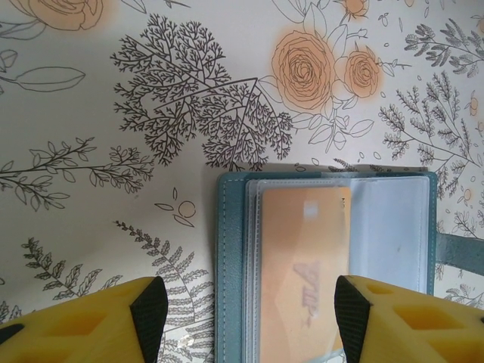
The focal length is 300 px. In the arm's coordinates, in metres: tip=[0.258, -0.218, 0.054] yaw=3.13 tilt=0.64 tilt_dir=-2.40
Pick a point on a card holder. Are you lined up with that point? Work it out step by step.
Card holder: at (325, 265)
Spot straight below the gripper: (204, 257)
Error right in the picture ≈ 0.058 m
Error up in the picture ≈ -0.009 m
Picture right, in the arm's axes = (cos(yaw), sin(yaw)) = (cos(3.13), sin(3.13)) = (-1.000, 0.012)
Picture up, in the arm's axes = (-sin(yaw), cos(yaw)) = (-0.012, -1.000)
Move = error right × picture right + error up × picture up = 0.058 × (-1.000, 0.012) + (-0.009) × (-0.012, -1.000) = (-0.058, 0.010) m
New position = tip + move = (0.258, -0.218) + (-0.058, 0.010) = (0.200, -0.208) m
Length of the move = √((-0.058)² + 0.010²) = 0.059 m
Lined up (within 0.02 m)? 0.059 ≥ 0.02, so no
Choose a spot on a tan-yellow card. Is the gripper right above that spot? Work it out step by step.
Tan-yellow card: at (302, 257)
Spot straight below the gripper: (204, 257)
Error right in the picture ≈ 0.044 m
Error up in the picture ≈ -0.003 m
Picture right, in the arm's axes = (cos(yaw), sin(yaw)) = (cos(3.13), sin(3.13)) = (-1.000, 0.012)
Picture up, in the arm's axes = (-sin(yaw), cos(yaw)) = (-0.012, -1.000)
Move = error right × picture right + error up × picture up = 0.044 × (-1.000, 0.012) + (-0.003) × (-0.012, -1.000) = (-0.044, 0.004) m
New position = tip + move = (0.258, -0.218) + (-0.044, 0.004) = (0.214, -0.214) m
Length of the move = √((-0.044)² + 0.004²) = 0.044 m
Lined up (within 0.02 m)? 0.044 ≥ 0.02, so no
